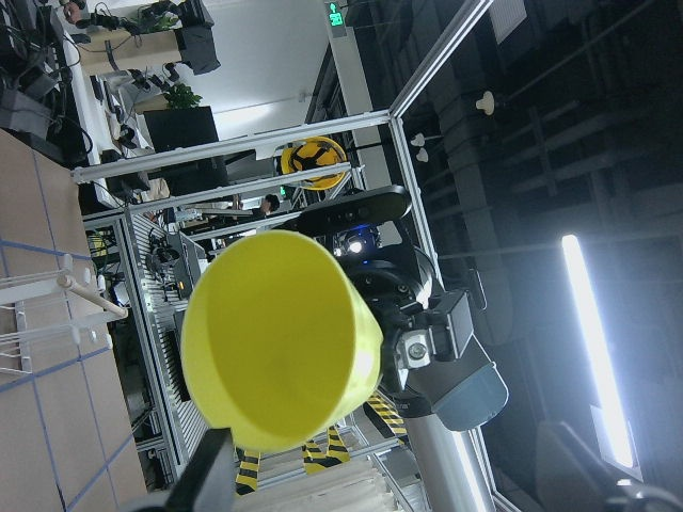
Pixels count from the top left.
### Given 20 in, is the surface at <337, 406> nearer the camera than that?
yes

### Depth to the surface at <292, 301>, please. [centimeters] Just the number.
20.9

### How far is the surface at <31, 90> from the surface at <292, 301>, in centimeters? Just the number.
122.1

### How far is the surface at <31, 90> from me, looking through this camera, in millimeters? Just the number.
1128

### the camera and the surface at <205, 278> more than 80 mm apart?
yes

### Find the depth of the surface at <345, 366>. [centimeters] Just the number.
19.9

